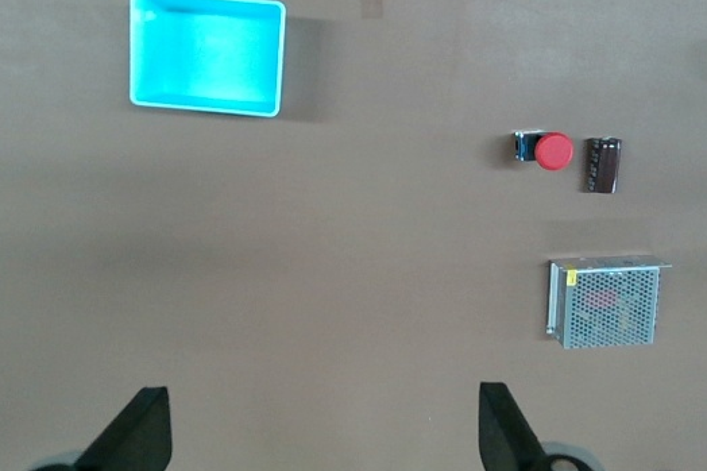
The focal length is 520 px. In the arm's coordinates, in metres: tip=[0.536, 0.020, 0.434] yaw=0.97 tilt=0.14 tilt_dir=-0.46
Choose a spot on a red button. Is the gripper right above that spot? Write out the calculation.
Red button: pixel (551, 153)
Where the gripper would land: (343, 167)
Offset right in the picture ≈ 0.210 m
Offset up in the picture ≈ 0.021 m
Picture right, in the arm's axes = (cos(yaw), sin(yaw)) = (cos(0.97), sin(0.97)) = (0.565, 0.825)
Picture up, in the arm's axes = (-sin(yaw), cos(yaw)) = (-0.825, 0.565)
Move = offset right × picture right + offset up × picture up = 0.210 × (0.565, 0.825) + 0.021 × (-0.825, 0.565) = (0.101, 0.185) m
Goal = tip + move = (0.536, 0.020) + (0.101, 0.185) = (0.637, 0.205) m
Length of the move = √(0.101² + 0.185²) = 0.211 m
Lined up (within 0.02 m)? 0.211 ≥ 0.02, so no
